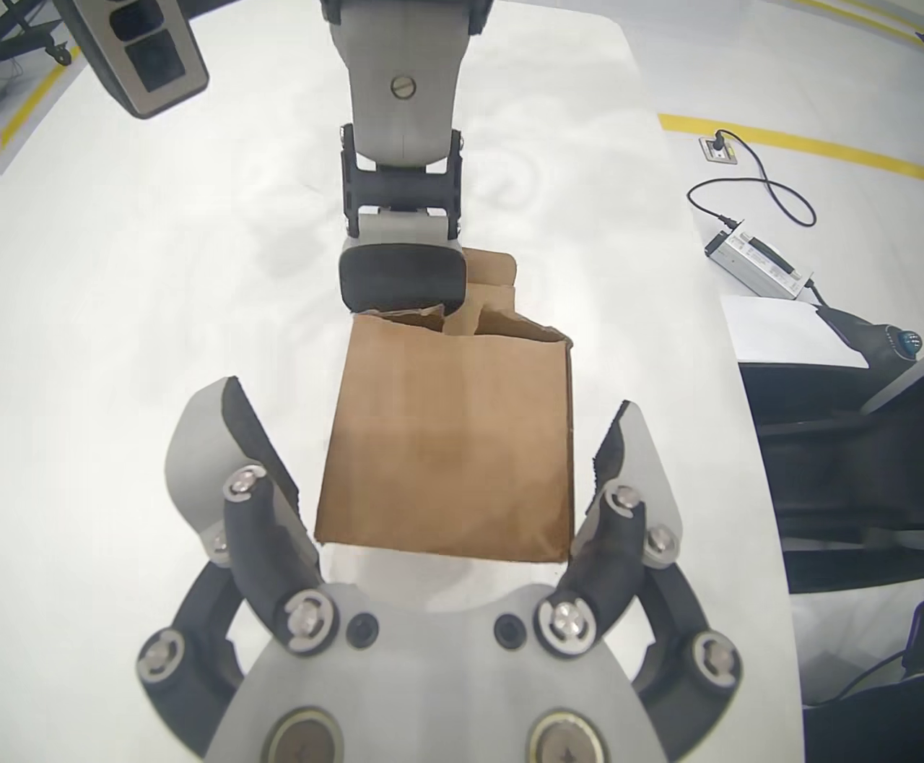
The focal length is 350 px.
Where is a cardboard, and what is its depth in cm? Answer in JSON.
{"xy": [450, 449], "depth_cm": 10.7}
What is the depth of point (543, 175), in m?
0.28
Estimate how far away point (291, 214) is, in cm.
24.9
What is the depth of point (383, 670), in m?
0.06
